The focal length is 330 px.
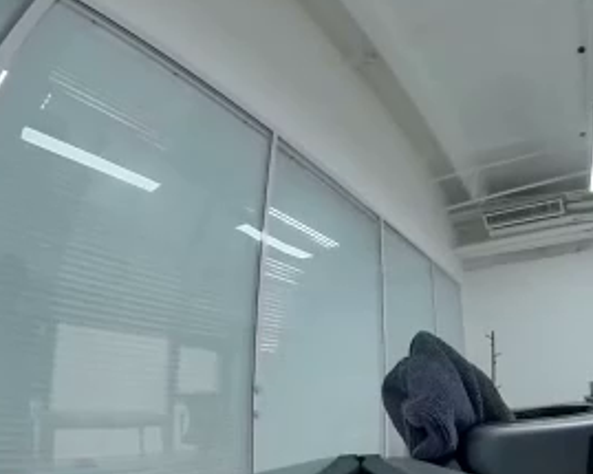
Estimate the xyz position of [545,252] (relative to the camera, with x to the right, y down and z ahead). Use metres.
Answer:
(2.632, 0.086, 2.947)

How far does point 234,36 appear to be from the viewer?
4.982 ft

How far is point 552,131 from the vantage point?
2.33 meters

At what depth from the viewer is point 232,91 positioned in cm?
143.2

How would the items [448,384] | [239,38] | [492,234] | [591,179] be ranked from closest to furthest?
[448,384] → [239,38] → [591,179] → [492,234]

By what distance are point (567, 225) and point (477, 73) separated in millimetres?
1849

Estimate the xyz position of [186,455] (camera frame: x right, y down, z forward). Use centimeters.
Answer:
(-36.7, 65.8, 89.4)

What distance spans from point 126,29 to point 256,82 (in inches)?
24.45

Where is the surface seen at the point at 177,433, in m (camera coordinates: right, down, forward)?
(-0.384, 0.581, 0.902)

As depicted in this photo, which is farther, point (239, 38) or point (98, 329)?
point (239, 38)

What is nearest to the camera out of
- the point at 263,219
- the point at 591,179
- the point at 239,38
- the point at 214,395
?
the point at 214,395

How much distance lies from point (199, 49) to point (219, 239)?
2.659 ft

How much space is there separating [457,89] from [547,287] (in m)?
2.19

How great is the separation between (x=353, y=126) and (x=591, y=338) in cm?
293.4

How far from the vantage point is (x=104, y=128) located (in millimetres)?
1006

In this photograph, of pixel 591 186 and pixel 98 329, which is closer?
pixel 98 329

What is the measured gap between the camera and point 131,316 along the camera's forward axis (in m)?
0.93

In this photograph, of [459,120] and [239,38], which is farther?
[459,120]

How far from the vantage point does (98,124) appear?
39.08 inches

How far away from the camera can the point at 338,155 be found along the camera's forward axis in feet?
6.41

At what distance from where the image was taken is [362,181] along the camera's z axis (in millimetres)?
2084

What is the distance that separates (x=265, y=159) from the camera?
150.2 centimetres

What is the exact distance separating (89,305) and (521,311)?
3523 millimetres
